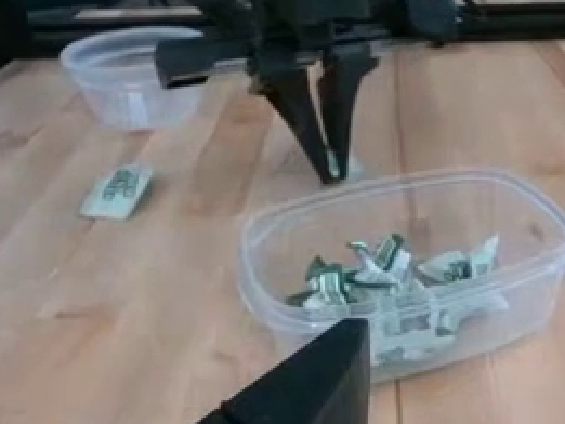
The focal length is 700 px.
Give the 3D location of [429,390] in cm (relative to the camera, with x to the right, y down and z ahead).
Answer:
(6.2, 7.5, 28.8)

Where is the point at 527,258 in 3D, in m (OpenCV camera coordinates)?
(0.120, 0.023, 0.332)

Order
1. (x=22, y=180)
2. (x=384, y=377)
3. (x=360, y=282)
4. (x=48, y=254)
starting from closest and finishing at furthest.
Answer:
1. (x=384, y=377)
2. (x=360, y=282)
3. (x=48, y=254)
4. (x=22, y=180)

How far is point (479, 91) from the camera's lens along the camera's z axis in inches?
22.49

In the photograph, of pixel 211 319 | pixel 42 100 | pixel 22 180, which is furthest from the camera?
pixel 42 100

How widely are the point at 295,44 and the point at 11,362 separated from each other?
0.732 feet

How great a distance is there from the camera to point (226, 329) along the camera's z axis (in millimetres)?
344

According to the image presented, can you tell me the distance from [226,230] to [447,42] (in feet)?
1.196

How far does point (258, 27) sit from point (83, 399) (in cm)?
22.2

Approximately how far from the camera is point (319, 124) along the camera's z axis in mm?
442

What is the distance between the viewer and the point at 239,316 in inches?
13.81

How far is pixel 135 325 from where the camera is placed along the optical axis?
1.172 feet

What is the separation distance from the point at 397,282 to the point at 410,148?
0.198 metres

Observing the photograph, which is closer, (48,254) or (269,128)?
(48,254)

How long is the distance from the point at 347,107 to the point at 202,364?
0.179 meters

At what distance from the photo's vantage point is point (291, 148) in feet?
1.696

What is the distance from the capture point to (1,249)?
17.12 inches

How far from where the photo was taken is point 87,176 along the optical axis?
1.673 feet

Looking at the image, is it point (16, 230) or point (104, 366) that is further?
point (16, 230)

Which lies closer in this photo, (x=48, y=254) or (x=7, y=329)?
(x=7, y=329)

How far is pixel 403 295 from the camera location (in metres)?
0.295

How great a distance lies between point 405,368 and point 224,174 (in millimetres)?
231

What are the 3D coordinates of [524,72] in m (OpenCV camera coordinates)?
(0.215, -0.125, 0.601)
